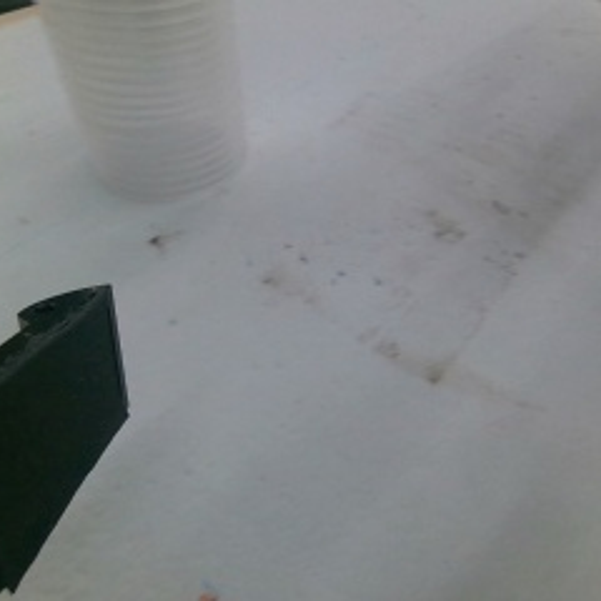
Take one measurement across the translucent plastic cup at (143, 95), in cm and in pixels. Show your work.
True size ≈ 6.7 cm
Edges: (70, 103), (240, 86)
Size in pixels = √((240 - 70)² + (103 - 86)²) = 171 px
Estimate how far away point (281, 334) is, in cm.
18.5
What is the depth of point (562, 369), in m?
0.18
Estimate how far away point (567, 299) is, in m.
0.20
